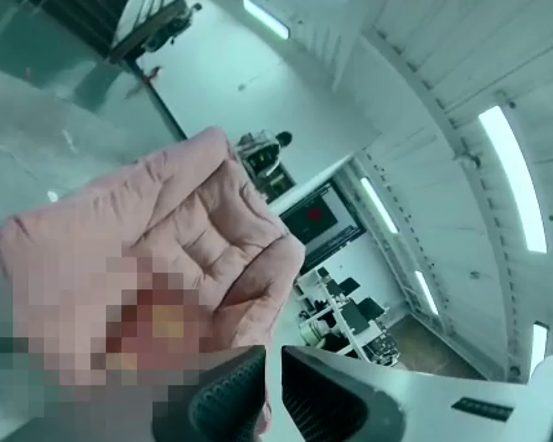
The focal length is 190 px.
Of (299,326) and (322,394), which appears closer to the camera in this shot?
(322,394)

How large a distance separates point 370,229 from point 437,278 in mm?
1882

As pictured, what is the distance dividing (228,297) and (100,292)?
41.2cm

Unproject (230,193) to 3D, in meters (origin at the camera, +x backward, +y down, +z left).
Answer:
(-0.679, -0.100, 0.160)

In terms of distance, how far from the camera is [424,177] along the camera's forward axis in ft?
8.009

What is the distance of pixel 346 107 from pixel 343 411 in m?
3.545

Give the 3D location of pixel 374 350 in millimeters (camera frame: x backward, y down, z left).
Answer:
(-1941, 1562, -1226)

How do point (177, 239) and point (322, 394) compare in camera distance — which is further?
point (177, 239)

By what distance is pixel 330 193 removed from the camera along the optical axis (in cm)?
497.9

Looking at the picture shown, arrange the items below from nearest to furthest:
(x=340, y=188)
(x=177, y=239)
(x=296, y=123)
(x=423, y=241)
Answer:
(x=177, y=239)
(x=296, y=123)
(x=423, y=241)
(x=340, y=188)

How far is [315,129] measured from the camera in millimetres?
2880

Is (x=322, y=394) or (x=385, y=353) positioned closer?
(x=322, y=394)

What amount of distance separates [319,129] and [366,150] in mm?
1134

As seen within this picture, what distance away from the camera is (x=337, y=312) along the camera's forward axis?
2.673 m

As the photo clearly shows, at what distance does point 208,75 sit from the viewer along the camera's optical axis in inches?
114.28

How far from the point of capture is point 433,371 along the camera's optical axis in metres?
2.816

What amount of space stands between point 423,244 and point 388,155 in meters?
1.854

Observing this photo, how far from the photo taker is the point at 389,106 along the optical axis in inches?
89.23

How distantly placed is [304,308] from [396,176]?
10.301ft

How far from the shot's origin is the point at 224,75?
2.902m

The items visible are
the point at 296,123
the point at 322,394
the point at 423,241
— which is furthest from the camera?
the point at 423,241

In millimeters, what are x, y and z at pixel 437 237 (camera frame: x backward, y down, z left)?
(-2773, 190, -2706)

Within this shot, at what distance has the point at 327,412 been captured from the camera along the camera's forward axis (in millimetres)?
60
